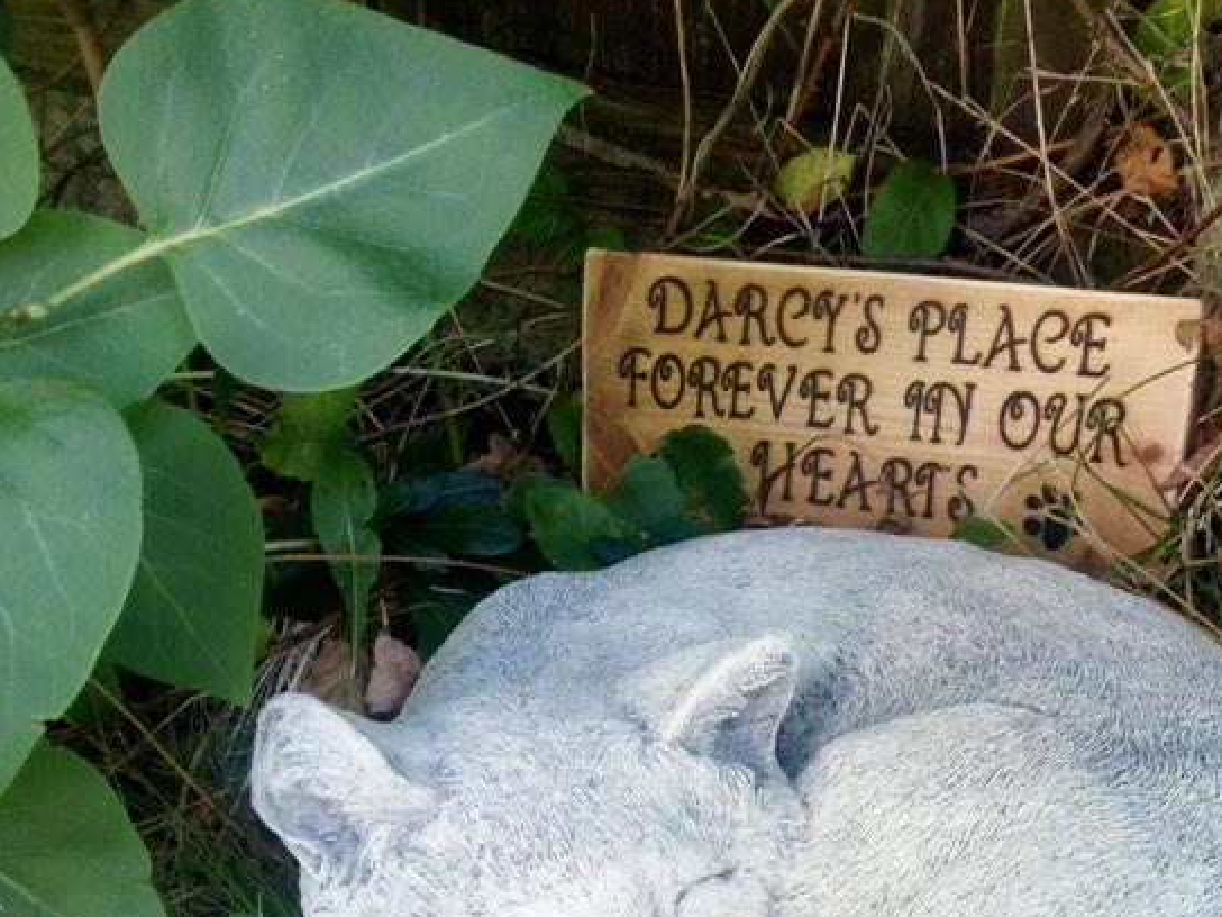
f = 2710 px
(1) Tell me how far into the scene the wooden memorial plaque sits, measured from the camera. Use cm. A rough figure will do.
Solution: The wooden memorial plaque has a depth from the camera of 83 centimetres.
(2) From end to end, how long is the wooden memorial plaque? Use cm. A rough figure will do.
Solution: The true length of the wooden memorial plaque, not its pixel size, is 19 centimetres.
